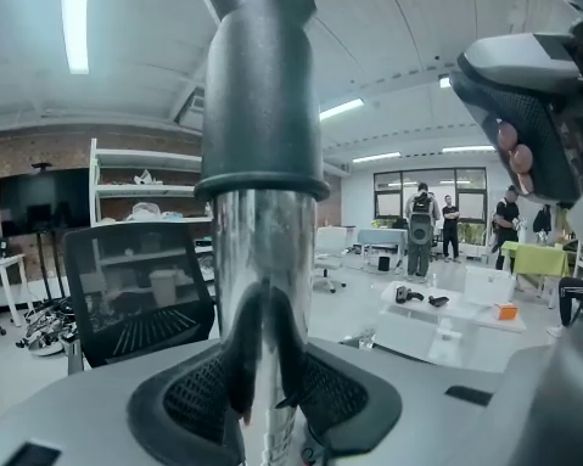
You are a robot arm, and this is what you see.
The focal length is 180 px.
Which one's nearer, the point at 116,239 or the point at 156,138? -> The point at 116,239
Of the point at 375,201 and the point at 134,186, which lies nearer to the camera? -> The point at 134,186
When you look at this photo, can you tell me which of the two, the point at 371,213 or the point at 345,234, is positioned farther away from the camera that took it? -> The point at 371,213
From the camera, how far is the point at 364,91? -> 8.7 feet
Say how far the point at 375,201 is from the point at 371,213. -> 1.6 feet
